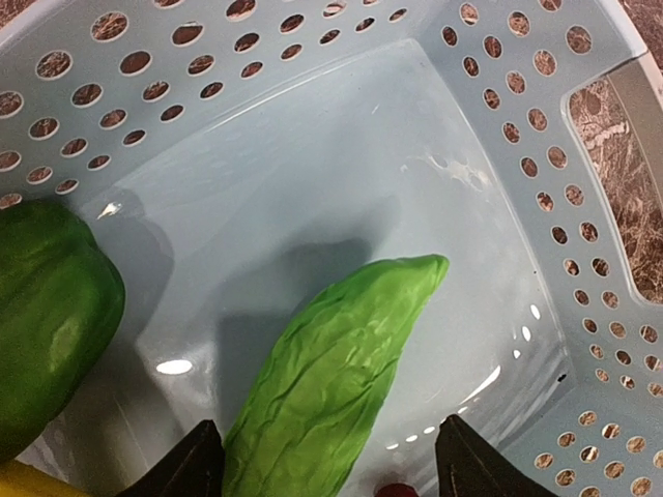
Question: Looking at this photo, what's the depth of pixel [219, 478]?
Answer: 8.6 centimetres

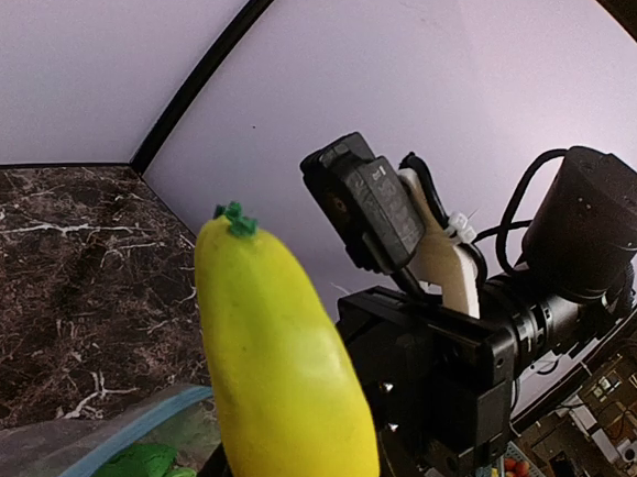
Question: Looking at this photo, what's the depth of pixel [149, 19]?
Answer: 51.3 centimetres

